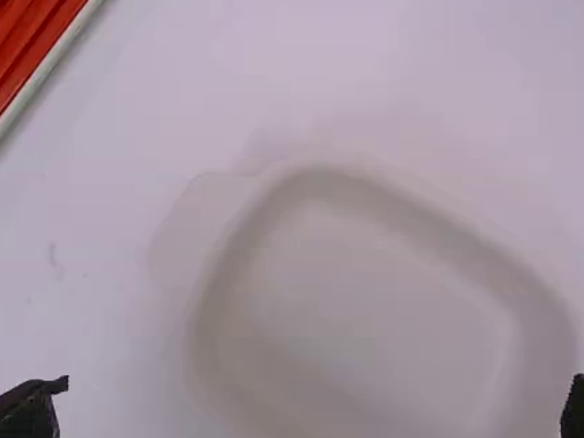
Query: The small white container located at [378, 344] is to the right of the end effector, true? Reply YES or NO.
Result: YES
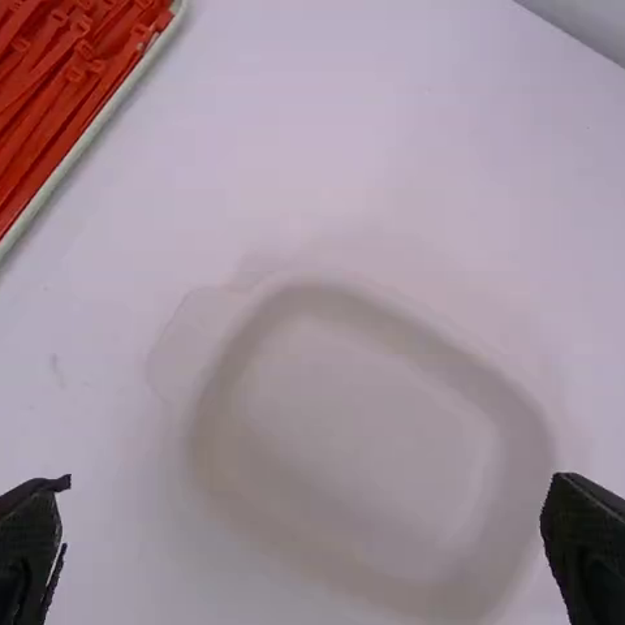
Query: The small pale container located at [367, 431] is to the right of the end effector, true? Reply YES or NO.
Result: YES
